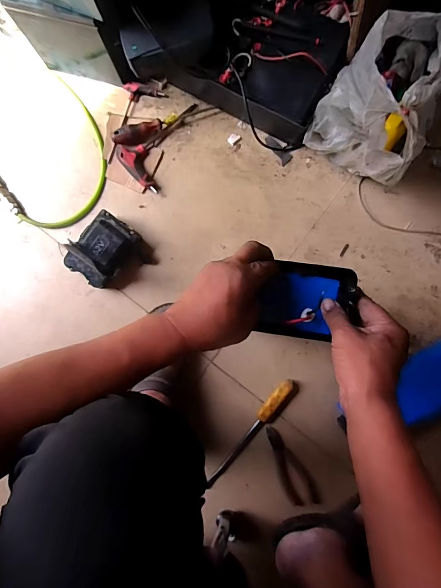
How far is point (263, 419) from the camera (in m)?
0.69
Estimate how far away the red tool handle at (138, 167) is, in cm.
75.3
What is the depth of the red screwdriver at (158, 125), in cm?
75.4
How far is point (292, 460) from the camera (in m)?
0.69
